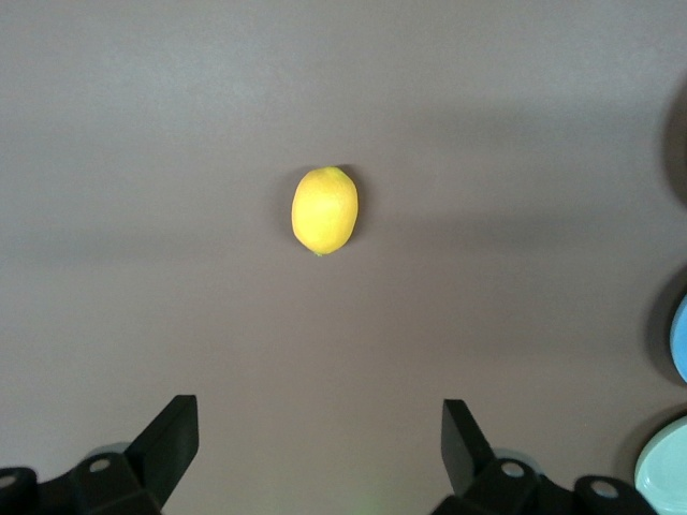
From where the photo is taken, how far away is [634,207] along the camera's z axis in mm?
425

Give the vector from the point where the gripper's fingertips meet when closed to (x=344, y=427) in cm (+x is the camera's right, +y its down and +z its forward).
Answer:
(0.7, 15.2, 37.3)

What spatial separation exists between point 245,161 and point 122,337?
267mm

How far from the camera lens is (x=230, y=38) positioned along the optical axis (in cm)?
38.0

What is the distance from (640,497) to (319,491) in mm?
564

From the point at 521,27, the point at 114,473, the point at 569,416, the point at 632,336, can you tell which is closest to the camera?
the point at 114,473

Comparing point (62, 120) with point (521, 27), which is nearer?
point (521, 27)

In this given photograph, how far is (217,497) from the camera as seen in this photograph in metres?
0.591

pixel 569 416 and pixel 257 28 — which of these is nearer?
pixel 257 28

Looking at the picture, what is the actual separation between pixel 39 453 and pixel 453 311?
592 mm

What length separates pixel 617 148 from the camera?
40.5 centimetres

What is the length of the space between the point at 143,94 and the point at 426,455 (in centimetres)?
53.8

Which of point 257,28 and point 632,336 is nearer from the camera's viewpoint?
point 257,28

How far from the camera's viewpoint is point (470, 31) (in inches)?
14.66

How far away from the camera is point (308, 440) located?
21.52 inches

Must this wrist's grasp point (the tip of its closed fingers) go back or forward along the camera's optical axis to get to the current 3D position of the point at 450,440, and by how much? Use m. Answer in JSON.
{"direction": "back", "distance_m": 0.025}

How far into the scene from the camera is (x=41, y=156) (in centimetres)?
42.3

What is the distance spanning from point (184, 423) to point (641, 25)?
0.471 metres

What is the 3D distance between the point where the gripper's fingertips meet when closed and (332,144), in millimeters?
305

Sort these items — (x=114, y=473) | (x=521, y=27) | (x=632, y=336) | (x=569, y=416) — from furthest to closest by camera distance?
(x=569, y=416) → (x=632, y=336) → (x=521, y=27) → (x=114, y=473)

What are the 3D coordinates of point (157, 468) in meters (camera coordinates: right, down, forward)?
(-0.054, 0.059, 0.118)

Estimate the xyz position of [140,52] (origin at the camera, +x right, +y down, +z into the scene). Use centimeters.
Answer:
(-19.3, -19.7, 38.6)

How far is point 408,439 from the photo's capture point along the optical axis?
54.1 centimetres

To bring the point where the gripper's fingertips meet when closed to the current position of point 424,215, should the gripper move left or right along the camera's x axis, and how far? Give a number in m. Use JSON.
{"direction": "right", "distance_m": 0.091}

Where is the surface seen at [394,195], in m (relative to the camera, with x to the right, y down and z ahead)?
(0.049, -0.068, 0.427)

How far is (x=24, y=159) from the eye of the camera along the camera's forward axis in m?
0.424

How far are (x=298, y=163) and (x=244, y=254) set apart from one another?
0.385 feet
